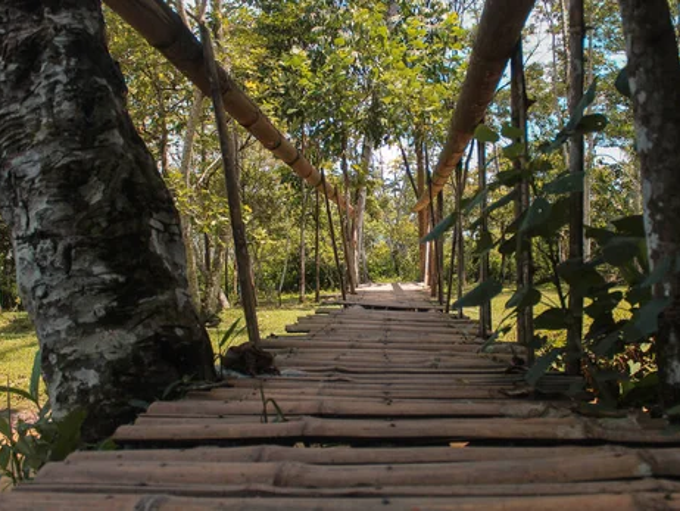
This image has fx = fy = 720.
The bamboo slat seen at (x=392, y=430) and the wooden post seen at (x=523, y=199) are 101 centimeters apart.
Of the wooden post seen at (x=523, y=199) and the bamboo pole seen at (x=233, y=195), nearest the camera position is the wooden post.
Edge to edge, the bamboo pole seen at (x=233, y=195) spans 4 centimeters.
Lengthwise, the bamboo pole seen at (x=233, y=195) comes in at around 116 centimeters.
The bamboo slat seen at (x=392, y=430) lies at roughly 150 centimeters from the camera.
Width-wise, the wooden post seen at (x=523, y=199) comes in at 5 centimeters.
